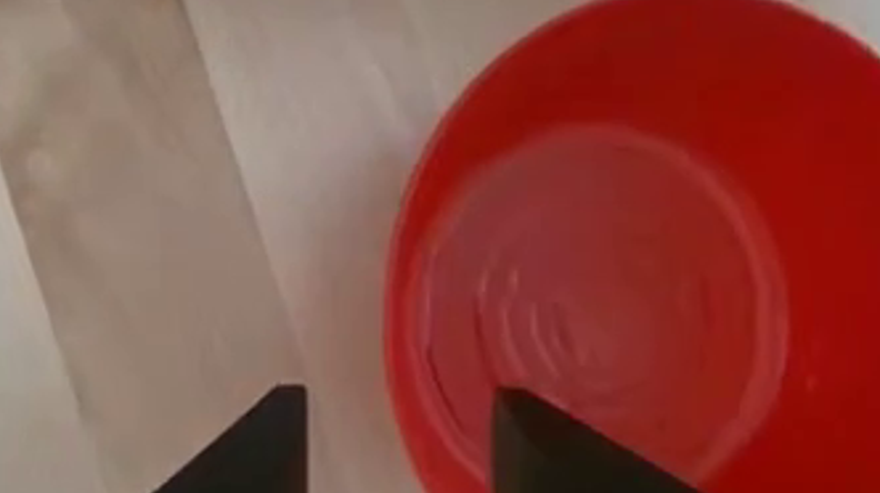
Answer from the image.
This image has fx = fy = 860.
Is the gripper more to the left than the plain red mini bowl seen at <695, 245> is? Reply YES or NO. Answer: YES.
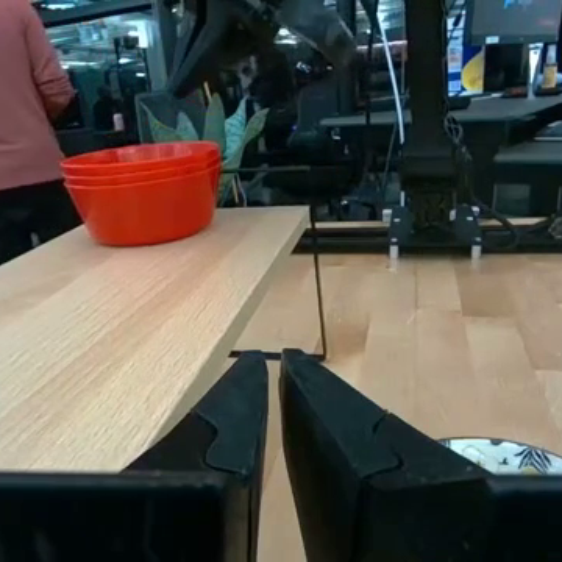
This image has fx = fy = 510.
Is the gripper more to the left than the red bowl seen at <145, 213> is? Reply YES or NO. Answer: NO.
